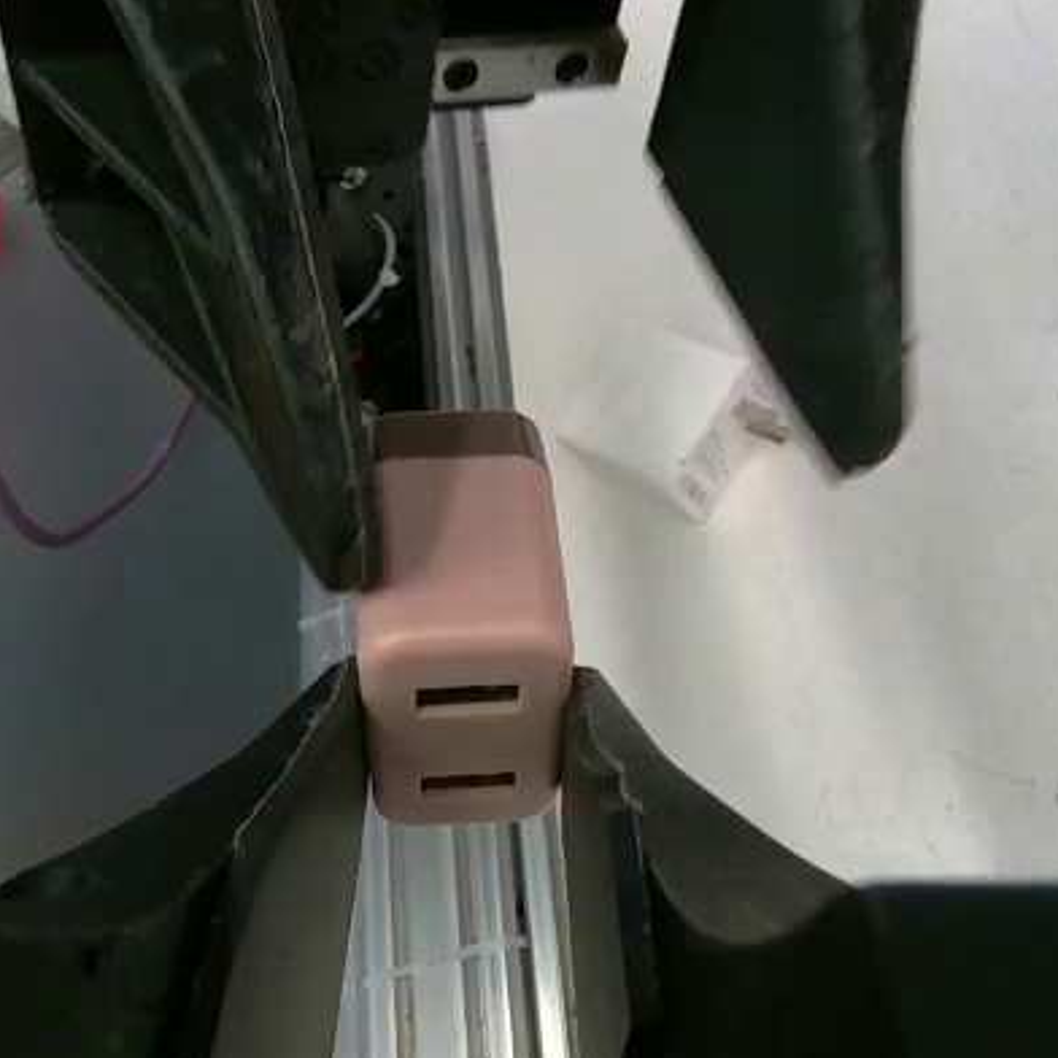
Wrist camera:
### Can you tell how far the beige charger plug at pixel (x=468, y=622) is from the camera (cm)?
Roughly 12 centimeters.

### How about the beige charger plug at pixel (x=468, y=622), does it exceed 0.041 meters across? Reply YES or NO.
NO.

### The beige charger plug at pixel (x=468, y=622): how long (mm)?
Roughly 55 millimeters.

